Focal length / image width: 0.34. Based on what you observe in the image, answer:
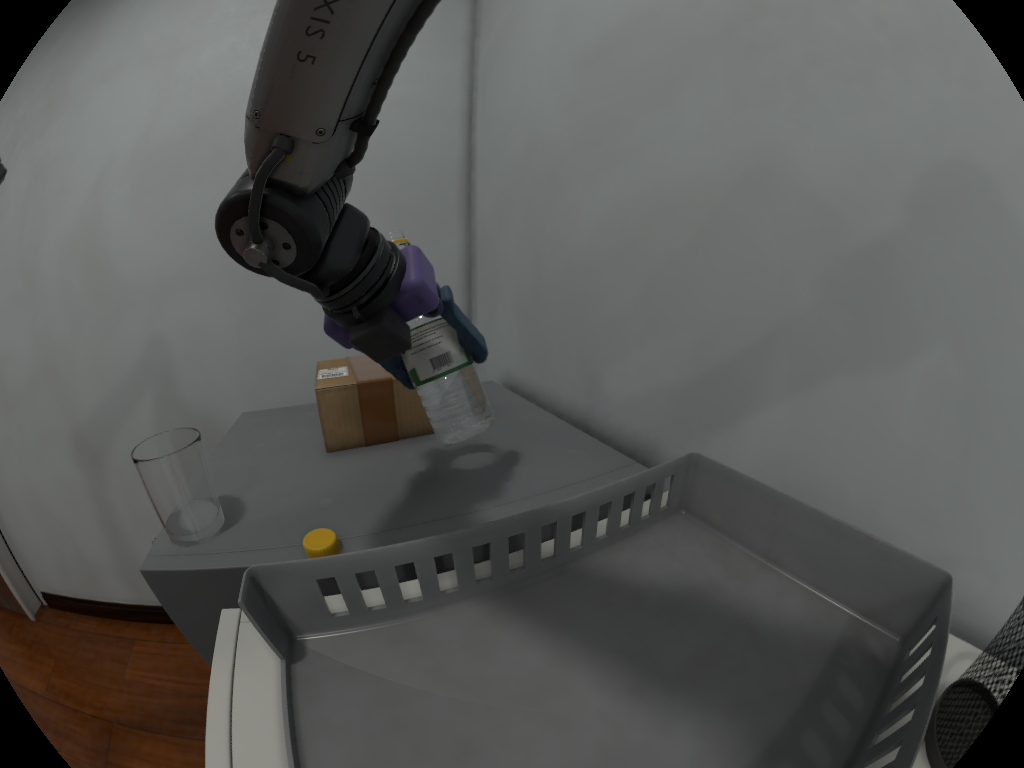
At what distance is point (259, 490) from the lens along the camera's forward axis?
31.5 centimetres

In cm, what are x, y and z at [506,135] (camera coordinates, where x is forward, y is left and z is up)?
(62.4, 1.2, 53.1)

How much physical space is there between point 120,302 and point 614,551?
1148mm

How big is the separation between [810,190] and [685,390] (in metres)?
0.242

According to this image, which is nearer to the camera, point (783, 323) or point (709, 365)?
point (783, 323)

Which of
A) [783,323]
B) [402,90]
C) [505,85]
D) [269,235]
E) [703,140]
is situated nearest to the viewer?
[269,235]

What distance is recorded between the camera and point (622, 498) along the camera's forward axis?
24.6 cm

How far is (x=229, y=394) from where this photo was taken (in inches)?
26.80

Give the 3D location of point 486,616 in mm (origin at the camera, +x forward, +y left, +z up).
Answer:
(190, 16, -148)

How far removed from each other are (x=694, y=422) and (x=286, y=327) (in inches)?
33.33

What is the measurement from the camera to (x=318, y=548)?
0.748 feet

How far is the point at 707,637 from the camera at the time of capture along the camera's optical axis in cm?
15.5

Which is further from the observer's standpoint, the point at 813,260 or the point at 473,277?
the point at 473,277

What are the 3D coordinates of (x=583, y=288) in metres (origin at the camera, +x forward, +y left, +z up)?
(0.489, -0.103, 0.138)

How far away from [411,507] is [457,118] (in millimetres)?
954

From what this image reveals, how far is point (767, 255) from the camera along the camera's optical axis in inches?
9.39

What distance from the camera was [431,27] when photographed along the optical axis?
63.3cm

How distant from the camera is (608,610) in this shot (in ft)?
0.626

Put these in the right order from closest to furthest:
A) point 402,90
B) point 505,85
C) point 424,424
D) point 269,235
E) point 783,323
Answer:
point 269,235
point 783,323
point 424,424
point 505,85
point 402,90

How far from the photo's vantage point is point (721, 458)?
31.2 cm

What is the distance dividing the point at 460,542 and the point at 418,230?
0.807 metres

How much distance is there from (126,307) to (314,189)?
0.954 m
